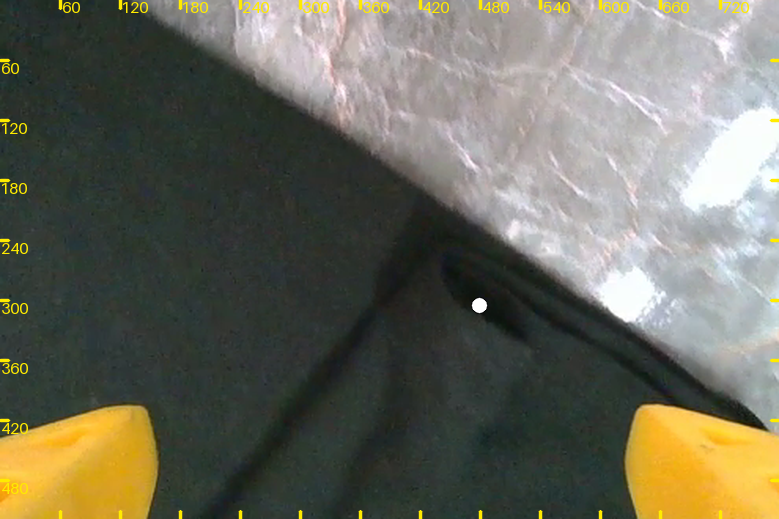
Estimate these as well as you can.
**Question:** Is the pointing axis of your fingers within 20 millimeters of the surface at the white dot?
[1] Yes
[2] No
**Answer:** 2

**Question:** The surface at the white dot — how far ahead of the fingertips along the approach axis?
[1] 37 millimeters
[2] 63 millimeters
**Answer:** 2

